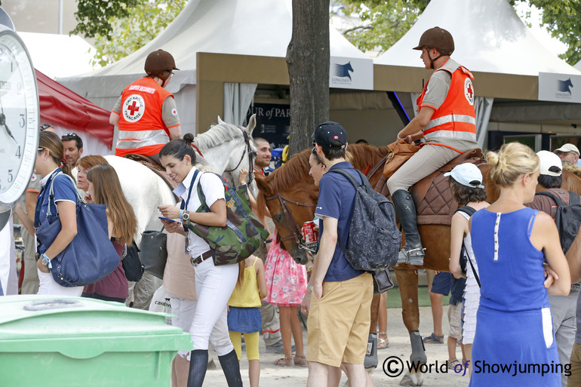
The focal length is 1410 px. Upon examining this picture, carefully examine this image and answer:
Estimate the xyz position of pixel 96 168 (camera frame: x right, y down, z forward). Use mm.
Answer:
(-1486, -191, 10805)

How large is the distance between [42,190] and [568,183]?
14.7ft

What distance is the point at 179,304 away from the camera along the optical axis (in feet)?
33.9

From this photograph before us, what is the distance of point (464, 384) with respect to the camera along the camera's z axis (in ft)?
40.3

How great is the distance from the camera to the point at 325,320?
28.1 ft

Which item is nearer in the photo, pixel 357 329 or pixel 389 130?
pixel 357 329

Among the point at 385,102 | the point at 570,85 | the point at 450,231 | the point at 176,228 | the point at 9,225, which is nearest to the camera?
the point at 9,225

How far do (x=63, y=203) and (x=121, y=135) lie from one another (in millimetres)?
6212

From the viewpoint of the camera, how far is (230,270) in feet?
31.2

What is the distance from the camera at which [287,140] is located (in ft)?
94.6

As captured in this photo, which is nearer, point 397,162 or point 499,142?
point 397,162

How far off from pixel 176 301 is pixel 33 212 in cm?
264

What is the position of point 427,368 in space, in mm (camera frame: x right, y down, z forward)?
(1268, 1621, 13031)

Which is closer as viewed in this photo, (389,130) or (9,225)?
(9,225)

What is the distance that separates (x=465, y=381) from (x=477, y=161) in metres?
2.04

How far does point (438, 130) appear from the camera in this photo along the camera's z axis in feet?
39.7

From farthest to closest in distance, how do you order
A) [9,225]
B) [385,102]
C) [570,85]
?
[385,102] > [570,85] > [9,225]

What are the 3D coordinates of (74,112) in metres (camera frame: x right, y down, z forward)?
(-3.16, -1.19, 20.56)

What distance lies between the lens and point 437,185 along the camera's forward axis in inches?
472

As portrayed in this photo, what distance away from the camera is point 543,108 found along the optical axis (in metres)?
28.9

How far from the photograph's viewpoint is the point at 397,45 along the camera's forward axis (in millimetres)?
26625

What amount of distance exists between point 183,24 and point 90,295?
53.8 feet

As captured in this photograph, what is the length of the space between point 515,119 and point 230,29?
827 cm
